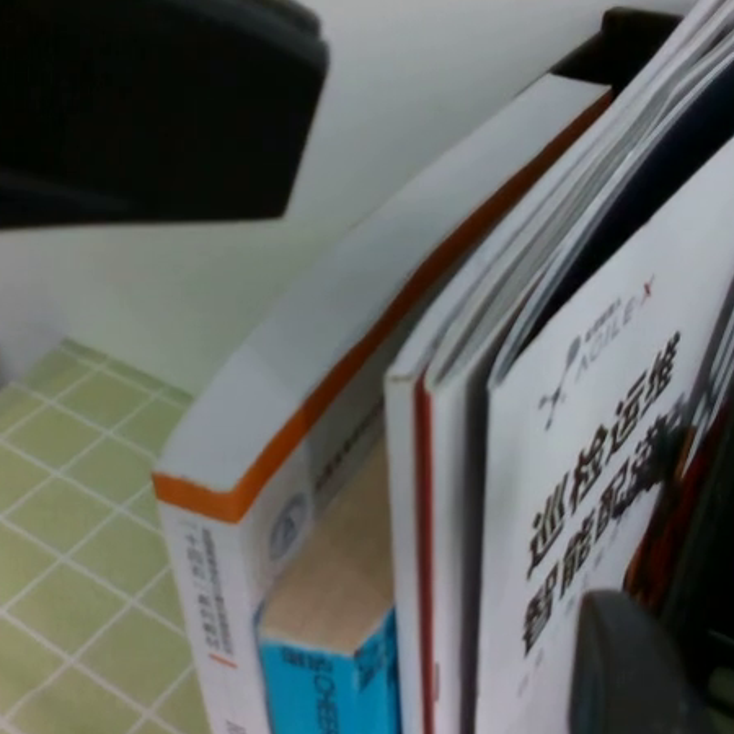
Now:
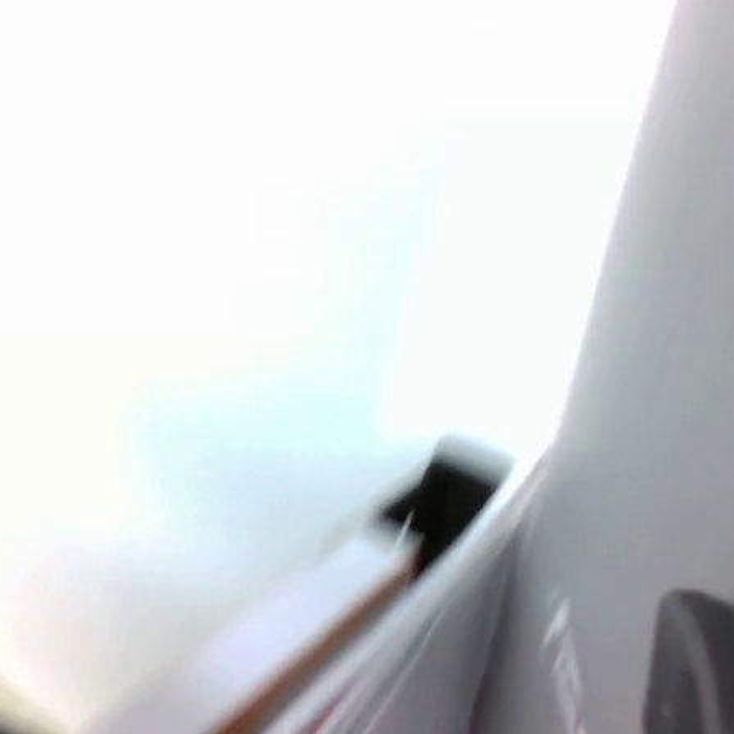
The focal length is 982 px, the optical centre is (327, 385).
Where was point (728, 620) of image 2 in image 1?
on the gripper
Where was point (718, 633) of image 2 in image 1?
on the gripper
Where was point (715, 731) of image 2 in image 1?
on the gripper
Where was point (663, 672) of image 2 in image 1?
on the gripper
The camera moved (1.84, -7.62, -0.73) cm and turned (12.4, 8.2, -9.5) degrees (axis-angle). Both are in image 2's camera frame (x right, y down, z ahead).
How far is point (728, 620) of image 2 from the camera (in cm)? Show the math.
In image 1: it moves with the camera, so can't triangulate
Estimated depth ≈ 10.2 cm
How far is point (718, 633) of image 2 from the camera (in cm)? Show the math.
In image 1: it moves with the camera, so can't triangulate
Estimated depth ≈ 9.9 cm
